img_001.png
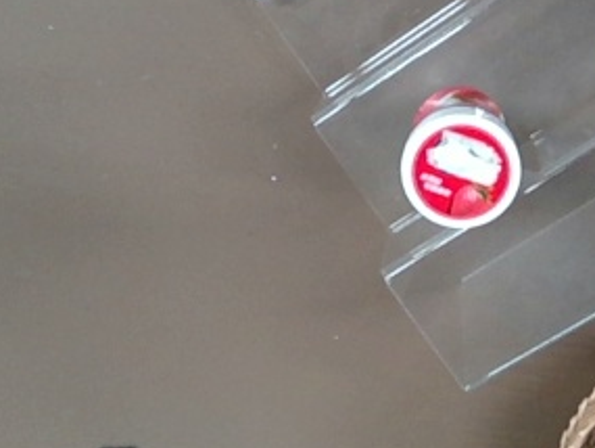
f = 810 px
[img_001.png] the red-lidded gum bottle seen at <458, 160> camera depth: 35.9 cm.
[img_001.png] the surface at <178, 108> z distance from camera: 55.6 cm.
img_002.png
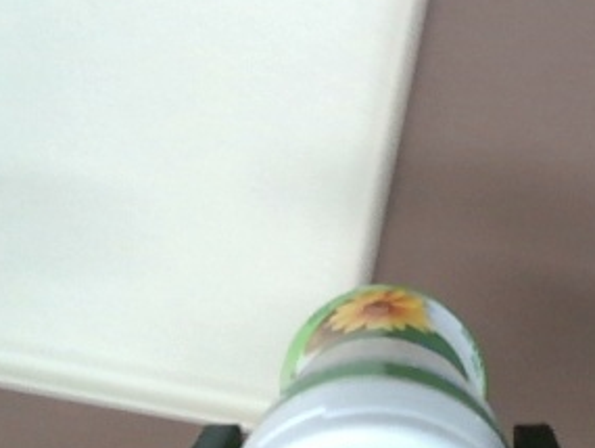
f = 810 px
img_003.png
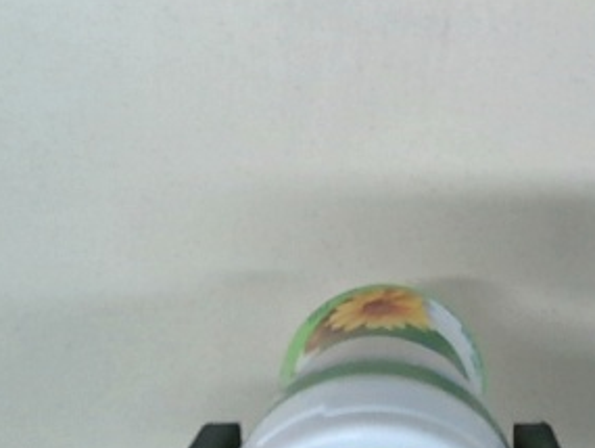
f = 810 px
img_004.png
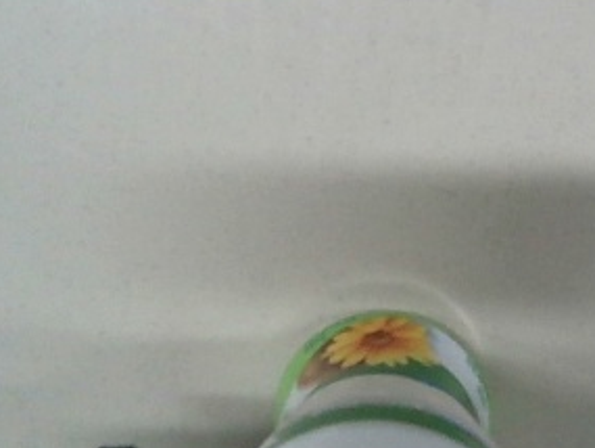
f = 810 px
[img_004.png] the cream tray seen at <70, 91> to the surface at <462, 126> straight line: 9.0 cm.
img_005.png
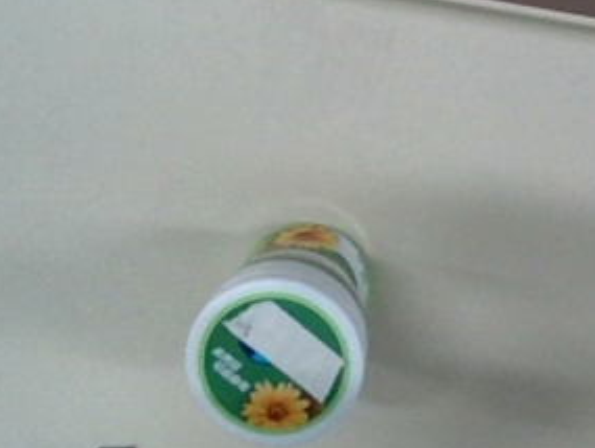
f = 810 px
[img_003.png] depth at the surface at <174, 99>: 25.0 cm.
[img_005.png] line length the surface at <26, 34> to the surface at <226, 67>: 7.7 cm.
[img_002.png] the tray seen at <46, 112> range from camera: 41.3 cm.
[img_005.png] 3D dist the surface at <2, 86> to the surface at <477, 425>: 23.3 cm.
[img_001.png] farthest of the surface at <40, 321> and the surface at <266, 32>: The surface at <40, 321>.
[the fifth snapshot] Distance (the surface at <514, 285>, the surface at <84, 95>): 18.5 cm.
